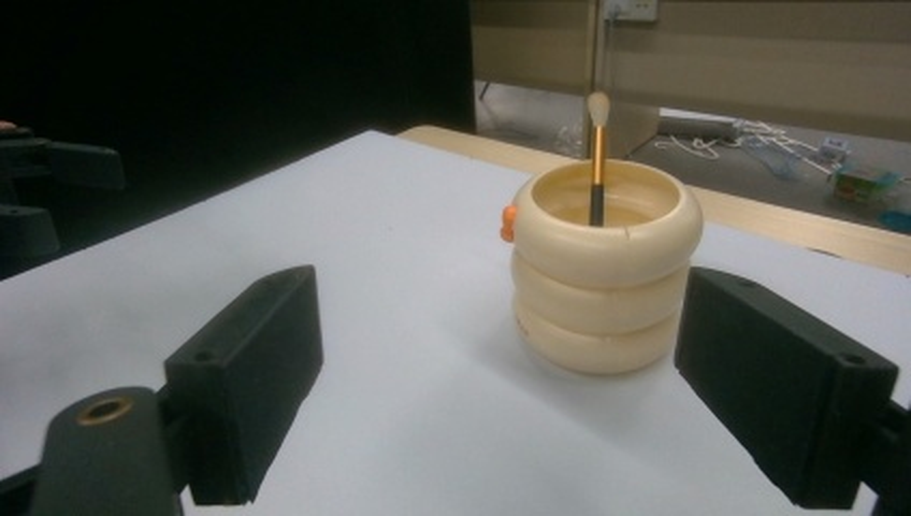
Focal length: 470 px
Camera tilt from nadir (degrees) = 55
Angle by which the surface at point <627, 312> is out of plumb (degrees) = 7
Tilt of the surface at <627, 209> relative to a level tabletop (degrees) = 79
